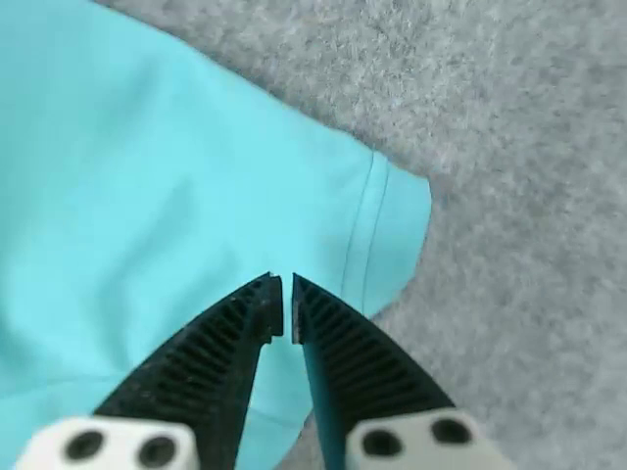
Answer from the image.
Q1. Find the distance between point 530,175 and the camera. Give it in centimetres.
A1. 19.4 centimetres

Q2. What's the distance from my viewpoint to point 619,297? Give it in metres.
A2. 0.212 metres

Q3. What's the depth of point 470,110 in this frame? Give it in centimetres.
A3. 18.5 centimetres

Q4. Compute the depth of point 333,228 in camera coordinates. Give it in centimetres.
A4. 18.7 centimetres

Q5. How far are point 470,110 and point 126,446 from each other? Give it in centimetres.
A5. 17.1 centimetres

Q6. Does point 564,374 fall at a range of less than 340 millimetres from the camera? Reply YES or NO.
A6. YES

